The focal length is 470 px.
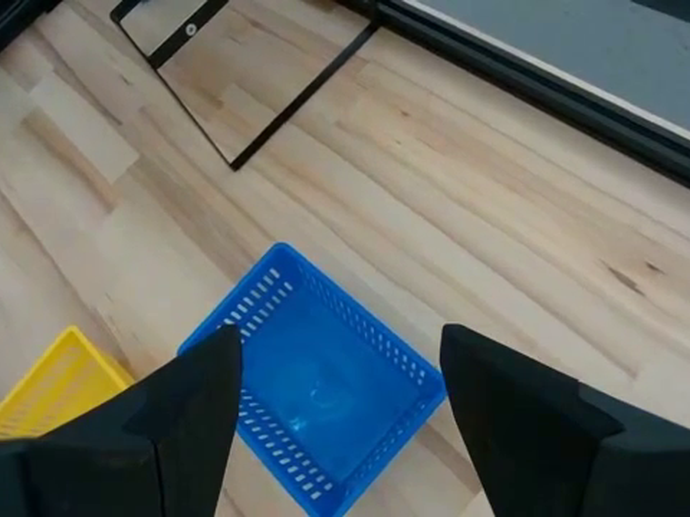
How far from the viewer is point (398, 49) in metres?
0.45

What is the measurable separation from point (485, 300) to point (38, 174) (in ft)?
1.56

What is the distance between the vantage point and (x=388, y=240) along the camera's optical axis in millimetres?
383

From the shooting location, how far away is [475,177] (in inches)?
15.28

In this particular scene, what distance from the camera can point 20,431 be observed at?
35.0 cm

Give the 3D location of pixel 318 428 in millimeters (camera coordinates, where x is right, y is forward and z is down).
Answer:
(-20, 341, 125)

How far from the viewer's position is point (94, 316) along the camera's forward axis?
16.06 inches

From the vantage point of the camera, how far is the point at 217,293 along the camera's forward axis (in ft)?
1.29

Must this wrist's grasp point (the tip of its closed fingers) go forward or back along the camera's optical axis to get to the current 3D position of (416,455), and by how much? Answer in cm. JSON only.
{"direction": "forward", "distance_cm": 21.6}

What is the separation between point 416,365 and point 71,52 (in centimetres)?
55.2

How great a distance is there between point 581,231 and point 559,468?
327 mm

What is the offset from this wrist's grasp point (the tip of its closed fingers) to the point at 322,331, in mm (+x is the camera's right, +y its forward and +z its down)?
(-19, 255, 38)

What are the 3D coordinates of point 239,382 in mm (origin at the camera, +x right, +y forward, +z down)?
(-23, 97, 26)

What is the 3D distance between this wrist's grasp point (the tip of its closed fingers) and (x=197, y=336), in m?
0.24

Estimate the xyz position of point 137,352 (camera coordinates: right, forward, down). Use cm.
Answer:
(-18.0, 38.8, 8.1)

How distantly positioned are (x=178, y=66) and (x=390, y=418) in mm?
419

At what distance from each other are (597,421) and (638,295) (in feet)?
1.05

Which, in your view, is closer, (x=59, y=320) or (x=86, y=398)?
(x=86, y=398)

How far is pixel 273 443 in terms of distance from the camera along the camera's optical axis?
1.026ft

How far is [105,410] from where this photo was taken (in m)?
0.06

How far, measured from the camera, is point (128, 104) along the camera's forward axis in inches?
19.36

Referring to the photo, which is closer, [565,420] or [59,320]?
[565,420]

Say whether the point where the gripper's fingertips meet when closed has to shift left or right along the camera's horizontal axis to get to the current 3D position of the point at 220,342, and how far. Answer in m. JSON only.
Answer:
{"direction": "left", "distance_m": 0.025}

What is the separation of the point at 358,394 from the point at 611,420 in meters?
0.29

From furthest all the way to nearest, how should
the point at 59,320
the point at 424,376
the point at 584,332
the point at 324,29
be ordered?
1. the point at 324,29
2. the point at 59,320
3. the point at 584,332
4. the point at 424,376

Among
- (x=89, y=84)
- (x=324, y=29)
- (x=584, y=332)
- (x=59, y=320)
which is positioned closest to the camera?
(x=584, y=332)

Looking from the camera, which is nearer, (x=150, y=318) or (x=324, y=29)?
(x=150, y=318)
